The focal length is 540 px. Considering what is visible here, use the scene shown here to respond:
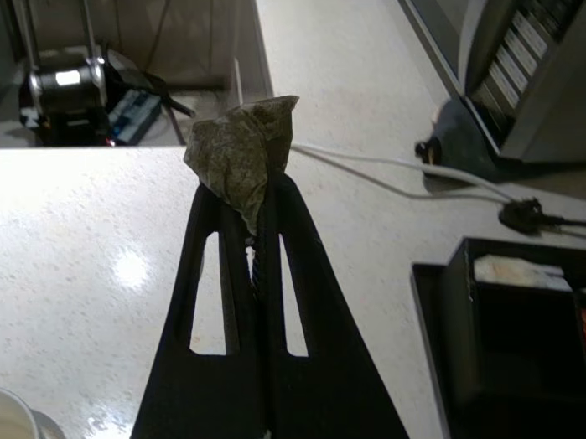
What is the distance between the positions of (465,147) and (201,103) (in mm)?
1256

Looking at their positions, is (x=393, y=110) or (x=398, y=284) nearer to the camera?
(x=398, y=284)

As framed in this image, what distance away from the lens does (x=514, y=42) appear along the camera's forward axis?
0.55 m

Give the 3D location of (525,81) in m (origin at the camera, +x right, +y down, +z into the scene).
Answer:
(0.211, -0.128, 0.537)

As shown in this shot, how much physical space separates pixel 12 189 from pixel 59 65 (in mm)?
843

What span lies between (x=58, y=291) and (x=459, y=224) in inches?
15.63

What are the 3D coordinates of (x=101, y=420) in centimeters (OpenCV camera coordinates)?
(-15.1, 15.9, 40.8)

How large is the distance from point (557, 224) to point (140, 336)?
42.0 centimetres

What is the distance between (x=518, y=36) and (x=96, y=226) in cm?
44.5

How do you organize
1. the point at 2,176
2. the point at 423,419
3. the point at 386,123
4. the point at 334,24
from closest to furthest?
the point at 423,419 → the point at 2,176 → the point at 386,123 → the point at 334,24

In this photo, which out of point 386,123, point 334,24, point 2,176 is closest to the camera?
point 2,176

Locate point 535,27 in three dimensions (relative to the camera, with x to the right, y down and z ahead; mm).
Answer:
(212, -172, 516)

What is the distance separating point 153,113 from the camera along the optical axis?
4.931ft

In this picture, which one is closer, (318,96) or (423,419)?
(423,419)

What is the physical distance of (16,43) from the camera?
1422 millimetres

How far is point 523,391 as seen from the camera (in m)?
0.40

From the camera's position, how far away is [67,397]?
416 mm

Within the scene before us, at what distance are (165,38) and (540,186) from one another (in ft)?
4.14

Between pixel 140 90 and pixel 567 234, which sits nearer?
pixel 567 234

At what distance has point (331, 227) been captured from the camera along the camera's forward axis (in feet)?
1.81

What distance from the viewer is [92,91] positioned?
4.207ft

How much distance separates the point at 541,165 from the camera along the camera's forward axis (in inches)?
24.36

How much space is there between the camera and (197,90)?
1756 millimetres
